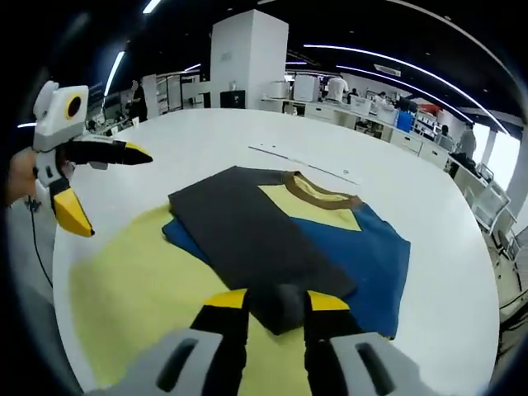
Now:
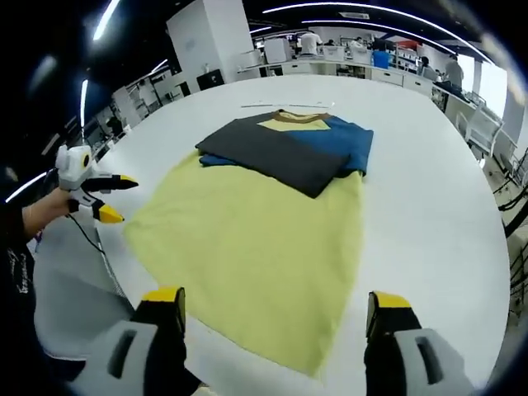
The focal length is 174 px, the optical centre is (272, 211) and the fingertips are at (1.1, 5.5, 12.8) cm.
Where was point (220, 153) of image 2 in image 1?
[191, 224]
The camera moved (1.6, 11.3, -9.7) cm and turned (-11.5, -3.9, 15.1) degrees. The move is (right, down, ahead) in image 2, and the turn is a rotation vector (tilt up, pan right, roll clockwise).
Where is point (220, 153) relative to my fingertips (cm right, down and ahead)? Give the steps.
Match in image 1: (191, 224)
Lens distortion: too large to triangulate
Depth by eye ~ 30.3 cm
Right of the camera ~ -9.8 cm
Down from the camera ~ -11.0 cm
From the fingertips = (right, down, depth) - fingertips = (-9.8, -11.0, 30.3) - (1.1, 5.5, 12.8) = (-10.9, -16.5, 17.5) cm
If I closed now, would that point be between the fingertips? no
